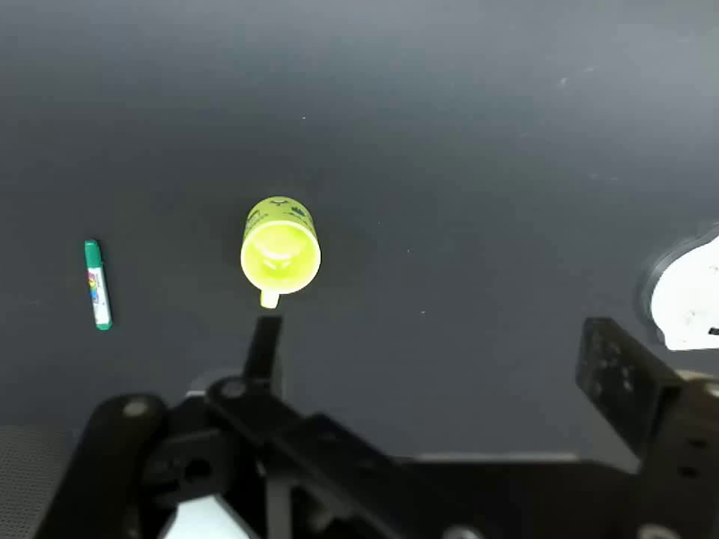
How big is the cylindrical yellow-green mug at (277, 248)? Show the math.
Actual span ≈ 9.1 cm
Edge pixels: (243, 267), (314, 229)
Span in the image = √((314 − 243)² + (267 − 229)²) = 81 px
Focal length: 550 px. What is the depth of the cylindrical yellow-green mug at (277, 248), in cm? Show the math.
Distance = focal length × actual span ÷ span in the image = 550 × 9.1 ÷ 81 = 61.8 cm
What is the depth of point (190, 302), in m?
0.72
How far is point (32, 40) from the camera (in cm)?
56.5
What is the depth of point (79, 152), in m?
0.62
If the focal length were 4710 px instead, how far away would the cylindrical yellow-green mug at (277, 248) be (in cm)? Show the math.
Distance = focal length × actual span ÷ span in the image = 4710 × 9.1 ÷ 81 = 529.1 cm
